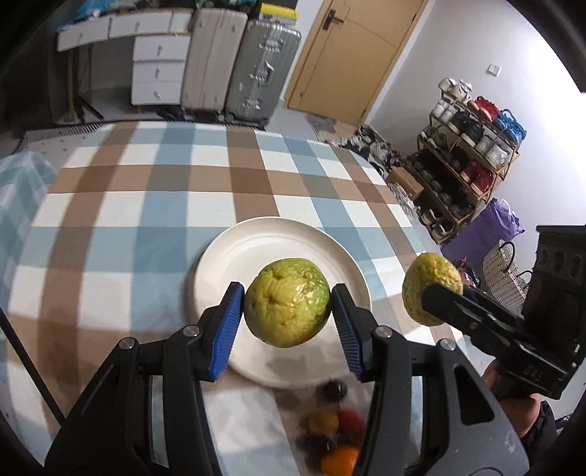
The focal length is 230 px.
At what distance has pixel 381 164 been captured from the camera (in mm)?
2022

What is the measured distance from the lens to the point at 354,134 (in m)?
2.353

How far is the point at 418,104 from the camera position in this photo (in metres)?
1.911

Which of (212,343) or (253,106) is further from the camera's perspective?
(253,106)

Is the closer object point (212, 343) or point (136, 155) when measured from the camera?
point (212, 343)

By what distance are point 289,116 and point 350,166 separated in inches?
72.47

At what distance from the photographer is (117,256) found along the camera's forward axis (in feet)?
0.752

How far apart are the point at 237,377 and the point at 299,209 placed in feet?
0.938

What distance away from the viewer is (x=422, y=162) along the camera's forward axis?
1665 mm

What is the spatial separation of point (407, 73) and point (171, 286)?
10.160ft

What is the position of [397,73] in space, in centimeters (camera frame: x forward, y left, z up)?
(211.3, -140.6, 200.3)

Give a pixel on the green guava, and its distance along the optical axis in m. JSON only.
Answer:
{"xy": [286, 301], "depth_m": 0.112}

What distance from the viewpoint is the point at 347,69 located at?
6.639 ft

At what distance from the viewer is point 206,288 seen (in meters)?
0.237

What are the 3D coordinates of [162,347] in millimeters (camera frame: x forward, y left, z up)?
(68, 48, -45)

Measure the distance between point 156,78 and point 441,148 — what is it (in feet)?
7.222

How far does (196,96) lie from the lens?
1.307 m

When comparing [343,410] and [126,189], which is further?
[126,189]
